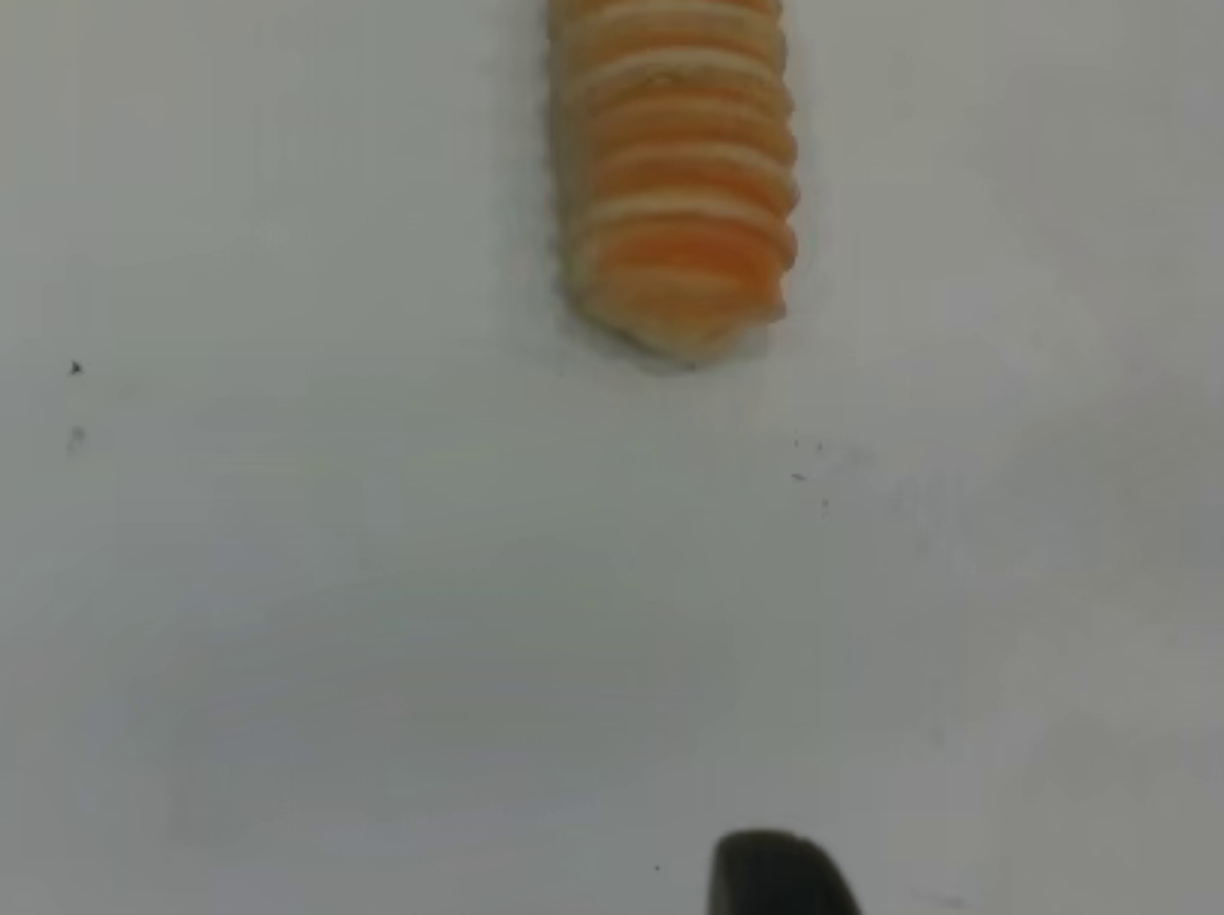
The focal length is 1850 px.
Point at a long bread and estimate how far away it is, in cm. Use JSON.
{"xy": [675, 122], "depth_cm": 47.4}
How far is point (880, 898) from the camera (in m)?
0.42
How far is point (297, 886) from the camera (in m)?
0.43
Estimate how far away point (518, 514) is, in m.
0.47
